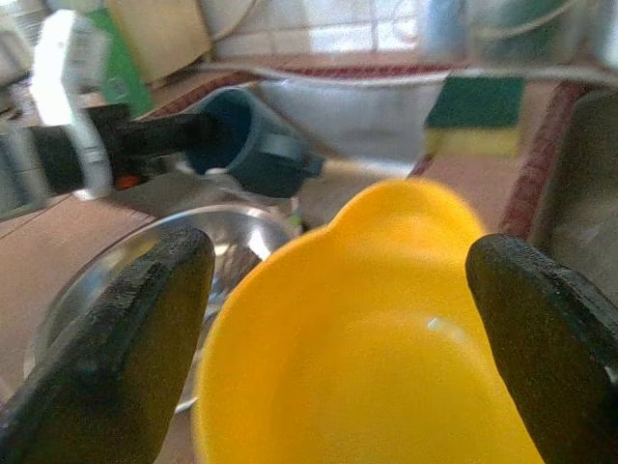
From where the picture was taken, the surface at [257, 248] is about 0.234 metres away.
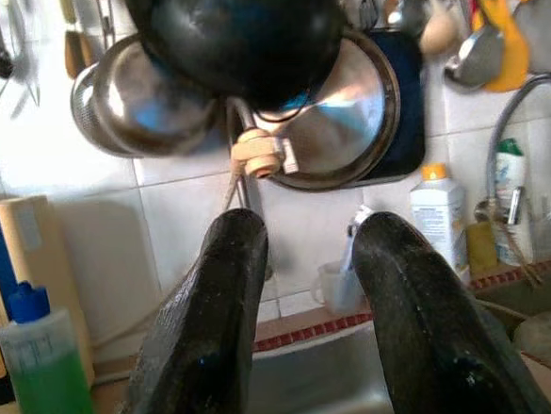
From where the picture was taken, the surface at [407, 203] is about 0.709 metres away.
